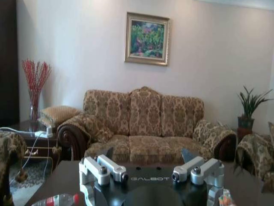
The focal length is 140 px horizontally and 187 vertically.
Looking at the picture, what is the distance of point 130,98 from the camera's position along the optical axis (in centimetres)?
233.0

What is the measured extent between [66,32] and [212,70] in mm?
2729

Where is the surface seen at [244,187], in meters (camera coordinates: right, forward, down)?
(0.785, 1.026, 0.465)

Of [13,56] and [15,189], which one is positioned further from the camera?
[13,56]

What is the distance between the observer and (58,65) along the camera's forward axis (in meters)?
2.40

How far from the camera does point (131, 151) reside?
66.68 inches

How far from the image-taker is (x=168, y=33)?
2547 millimetres

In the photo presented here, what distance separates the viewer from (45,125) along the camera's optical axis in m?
2.03

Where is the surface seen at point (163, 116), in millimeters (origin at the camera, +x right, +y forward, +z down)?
(421, 2323, 157)

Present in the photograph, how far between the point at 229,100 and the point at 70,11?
321.3 centimetres

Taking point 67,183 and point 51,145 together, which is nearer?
point 67,183

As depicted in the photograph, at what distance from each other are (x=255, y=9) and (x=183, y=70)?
1695 mm

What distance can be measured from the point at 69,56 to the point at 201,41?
2.45 meters

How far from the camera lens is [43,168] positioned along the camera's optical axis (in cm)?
210.3

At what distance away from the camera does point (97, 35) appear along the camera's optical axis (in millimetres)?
2442

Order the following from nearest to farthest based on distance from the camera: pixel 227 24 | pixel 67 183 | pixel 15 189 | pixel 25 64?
pixel 67 183
pixel 15 189
pixel 25 64
pixel 227 24

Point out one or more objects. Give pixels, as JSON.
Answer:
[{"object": "bottle", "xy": [56, 200]}]

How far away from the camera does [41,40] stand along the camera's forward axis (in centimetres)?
235.2
